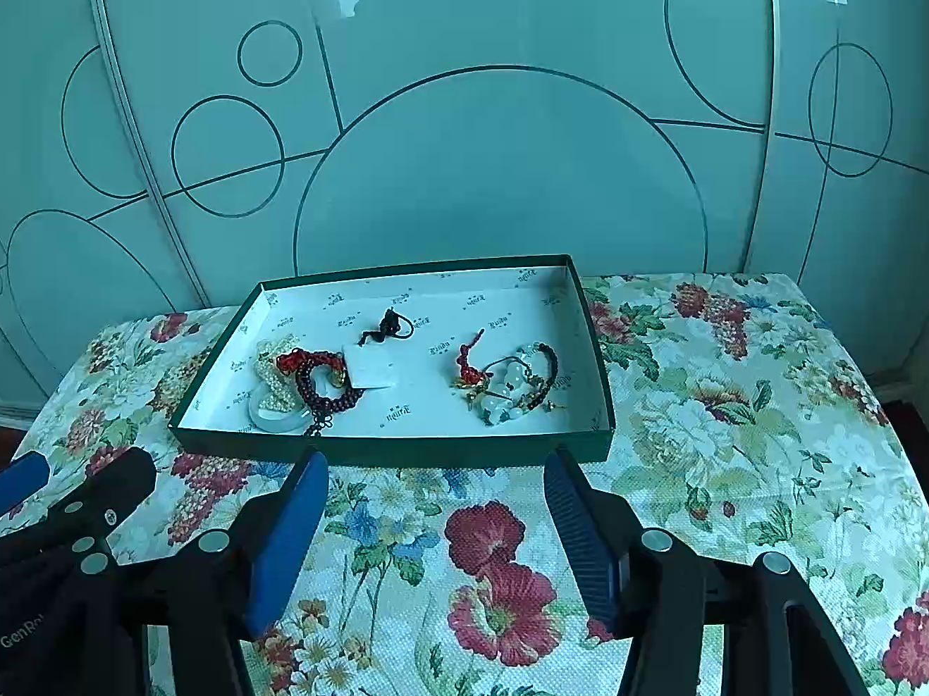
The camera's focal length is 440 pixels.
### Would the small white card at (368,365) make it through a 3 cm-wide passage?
Nope.

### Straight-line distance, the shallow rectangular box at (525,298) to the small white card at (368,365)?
Around 164 mm.

